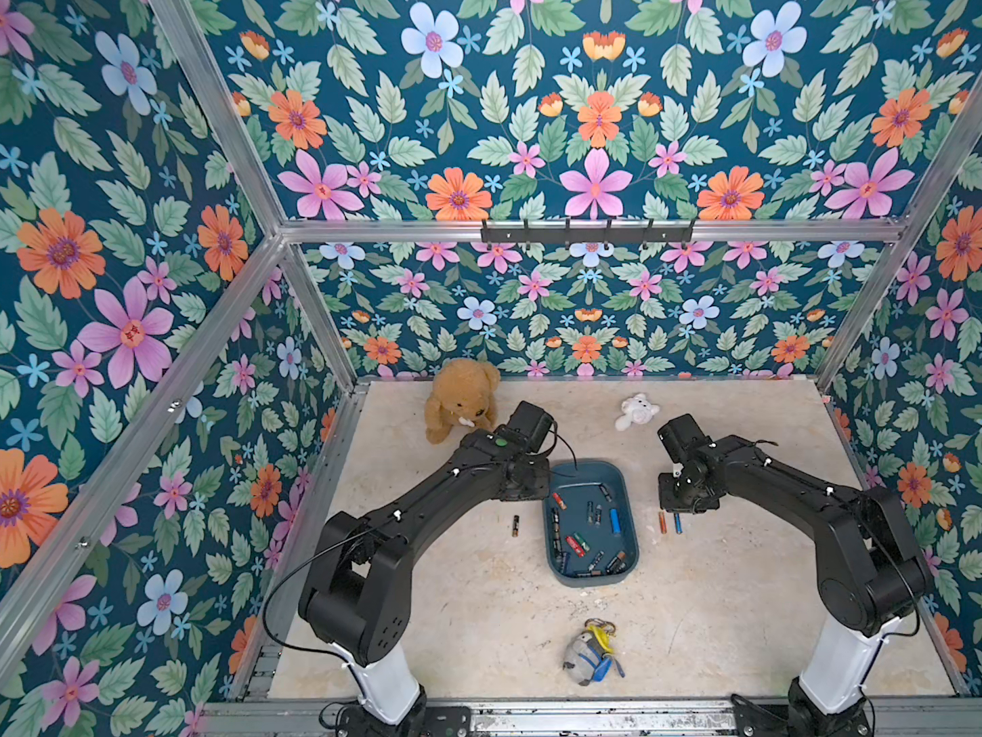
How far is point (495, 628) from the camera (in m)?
0.869
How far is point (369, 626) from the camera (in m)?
0.464
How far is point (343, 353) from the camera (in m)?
1.199
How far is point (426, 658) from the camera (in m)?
0.826
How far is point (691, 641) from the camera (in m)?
0.846
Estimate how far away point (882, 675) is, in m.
0.814
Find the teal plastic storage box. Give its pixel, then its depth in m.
(590, 514), 0.982 m
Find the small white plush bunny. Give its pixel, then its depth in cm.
(636, 409), 112.0 cm
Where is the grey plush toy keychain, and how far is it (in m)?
(588, 658), 0.778 m
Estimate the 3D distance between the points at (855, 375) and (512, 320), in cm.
80.1
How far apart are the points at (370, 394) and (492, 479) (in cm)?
72.0
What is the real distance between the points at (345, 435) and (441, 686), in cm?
61.4
